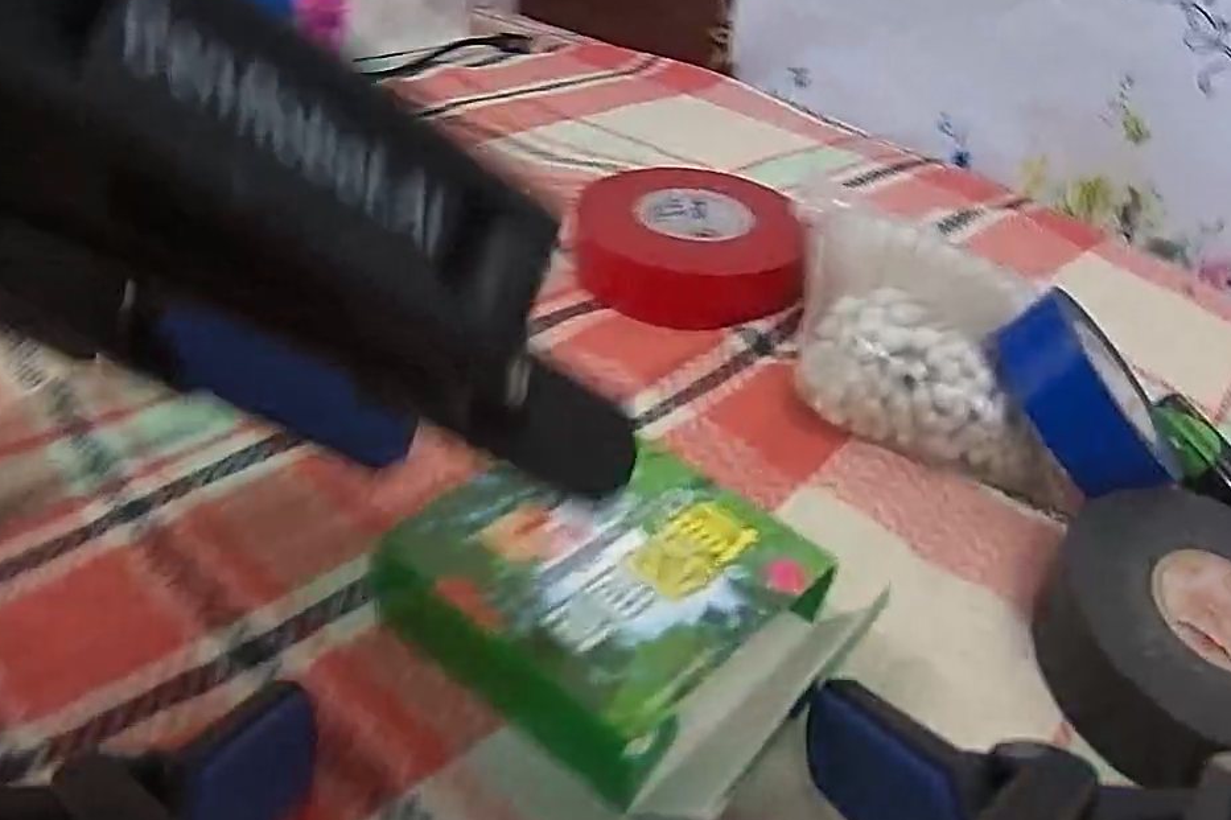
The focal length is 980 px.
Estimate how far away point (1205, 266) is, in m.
0.351
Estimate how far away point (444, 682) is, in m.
0.161
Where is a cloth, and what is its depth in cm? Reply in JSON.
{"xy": [48, 559], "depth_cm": 17.2}
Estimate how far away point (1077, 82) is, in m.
0.359
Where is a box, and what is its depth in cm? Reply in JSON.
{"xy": [650, 630], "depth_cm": 13.4}
